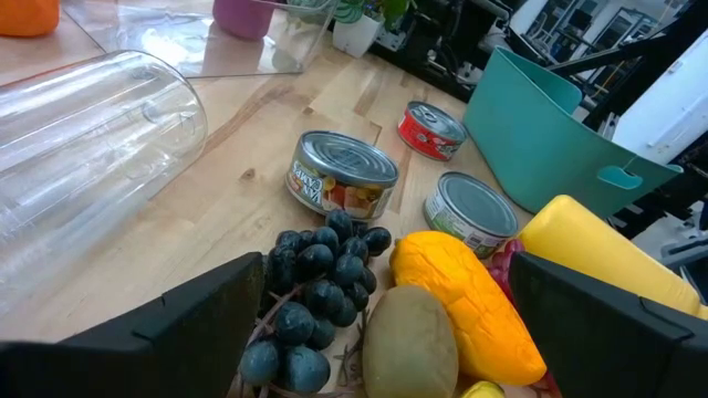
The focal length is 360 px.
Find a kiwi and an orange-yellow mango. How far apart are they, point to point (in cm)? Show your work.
Kiwi: pixel (409, 338), depth ≈ 17.6 cm
Orange-yellow mango: pixel (465, 293), depth ≈ 21.2 cm
Offset in the image plane ≈ 4.0 cm
Depth offset = 21.2 - 17.6 = 3.6 cm
Total distance = √(offset in the image plane² + depth offset²) = √(4.0² + 3.6²) = 5.4 cm
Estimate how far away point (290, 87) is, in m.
0.418
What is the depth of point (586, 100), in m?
0.658
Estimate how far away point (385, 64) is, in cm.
64.9
